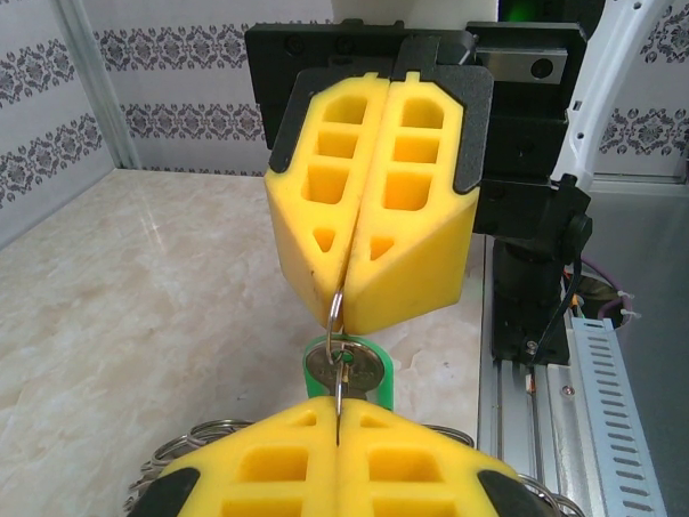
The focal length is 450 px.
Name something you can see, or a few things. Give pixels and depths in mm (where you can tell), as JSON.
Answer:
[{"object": "thin ring wire", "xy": [334, 306]}, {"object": "green-headed key", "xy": [367, 371], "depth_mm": 106}]

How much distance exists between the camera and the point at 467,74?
115 mm

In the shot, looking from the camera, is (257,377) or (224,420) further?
(257,377)

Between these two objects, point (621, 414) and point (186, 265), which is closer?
point (621, 414)

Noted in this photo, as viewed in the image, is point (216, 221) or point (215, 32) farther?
point (215, 32)

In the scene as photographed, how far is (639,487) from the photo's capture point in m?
0.335

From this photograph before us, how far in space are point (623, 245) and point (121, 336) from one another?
61.7 cm

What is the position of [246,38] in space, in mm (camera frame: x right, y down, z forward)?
(-30, -68, 137)

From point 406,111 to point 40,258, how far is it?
700 millimetres

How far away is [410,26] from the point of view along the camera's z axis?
14.1 centimetres

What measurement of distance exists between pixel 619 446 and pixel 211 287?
1.482 ft

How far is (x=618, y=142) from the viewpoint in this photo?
0.676m

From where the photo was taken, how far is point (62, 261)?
2.067 feet

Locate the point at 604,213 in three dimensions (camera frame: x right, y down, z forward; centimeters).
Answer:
(36.1, -6.2, 62.8)

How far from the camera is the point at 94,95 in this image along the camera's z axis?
84.6 centimetres

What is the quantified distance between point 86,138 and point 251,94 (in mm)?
345

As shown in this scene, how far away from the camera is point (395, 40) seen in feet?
0.426

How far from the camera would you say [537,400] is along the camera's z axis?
401 mm
